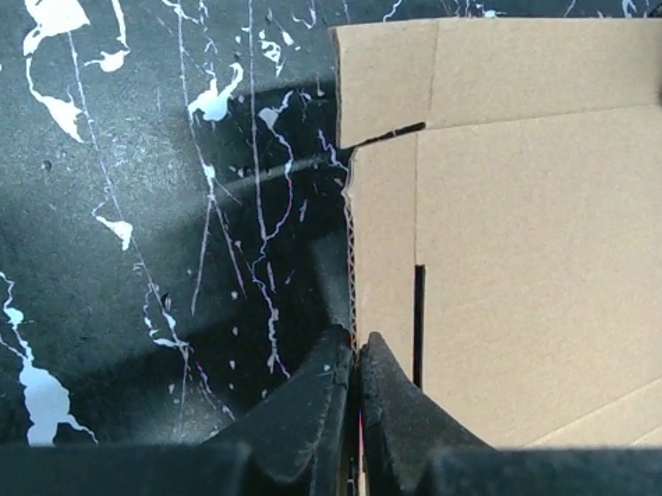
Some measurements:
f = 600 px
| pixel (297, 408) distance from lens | 93 millimetres |
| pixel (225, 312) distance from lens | 188 millimetres |
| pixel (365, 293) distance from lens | 171 millimetres |
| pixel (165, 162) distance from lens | 179 millimetres |
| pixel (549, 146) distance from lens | 191 millimetres |
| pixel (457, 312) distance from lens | 192 millimetres |
